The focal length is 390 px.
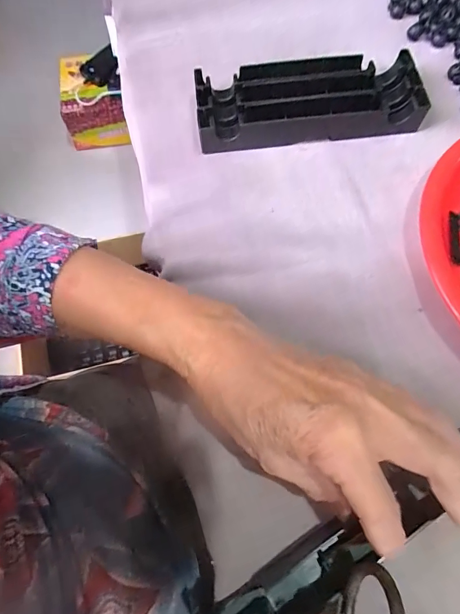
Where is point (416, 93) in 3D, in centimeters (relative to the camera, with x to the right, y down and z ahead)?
(16.2, -18.5, 34.0)

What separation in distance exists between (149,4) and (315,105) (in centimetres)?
24.6

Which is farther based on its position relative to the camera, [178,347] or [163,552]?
[163,552]

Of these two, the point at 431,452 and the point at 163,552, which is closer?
the point at 431,452

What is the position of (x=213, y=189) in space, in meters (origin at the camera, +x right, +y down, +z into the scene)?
(-0.015, -0.102, 0.343)

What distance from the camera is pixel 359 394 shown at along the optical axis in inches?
7.31

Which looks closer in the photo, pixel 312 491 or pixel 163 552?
pixel 312 491

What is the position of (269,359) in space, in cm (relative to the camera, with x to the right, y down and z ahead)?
(2.0, 2.7, 20.2)

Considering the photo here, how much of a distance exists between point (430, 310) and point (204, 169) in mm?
221

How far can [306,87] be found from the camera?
346 millimetres

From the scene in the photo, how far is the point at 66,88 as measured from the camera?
3.424ft

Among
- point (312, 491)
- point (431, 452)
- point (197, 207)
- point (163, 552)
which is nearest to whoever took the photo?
point (431, 452)

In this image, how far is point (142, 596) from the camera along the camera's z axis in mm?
239

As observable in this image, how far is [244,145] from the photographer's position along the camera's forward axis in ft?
1.161

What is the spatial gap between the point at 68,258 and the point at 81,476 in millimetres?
144

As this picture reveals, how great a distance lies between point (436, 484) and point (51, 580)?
0.650ft

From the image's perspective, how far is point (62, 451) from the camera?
0.277 m

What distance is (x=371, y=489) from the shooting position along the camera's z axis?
17.5cm

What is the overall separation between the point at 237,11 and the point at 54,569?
542 millimetres

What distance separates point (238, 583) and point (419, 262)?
0.812 feet

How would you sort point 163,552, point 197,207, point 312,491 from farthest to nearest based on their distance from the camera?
point 197,207 > point 163,552 > point 312,491

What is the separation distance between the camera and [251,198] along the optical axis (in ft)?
1.113

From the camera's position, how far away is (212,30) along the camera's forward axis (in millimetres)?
451
